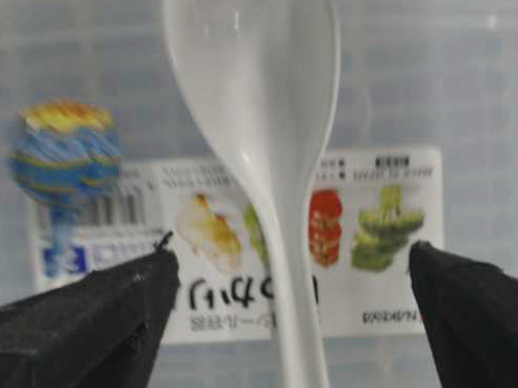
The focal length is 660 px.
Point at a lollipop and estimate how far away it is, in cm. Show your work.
Position in the image: (65, 156)
Opposite edges: (30, 196), (119, 167)
Apparent size = sqrt((119 - 30)^2 + (196 - 167)^2) = 94 px
Actual size ≈ 2.3 cm
Distance = focal length * actual size / apparent size = 660 * 2.3 / 94 = 16.1 cm
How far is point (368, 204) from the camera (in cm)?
18.6
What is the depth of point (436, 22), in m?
0.179
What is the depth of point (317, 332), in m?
0.190
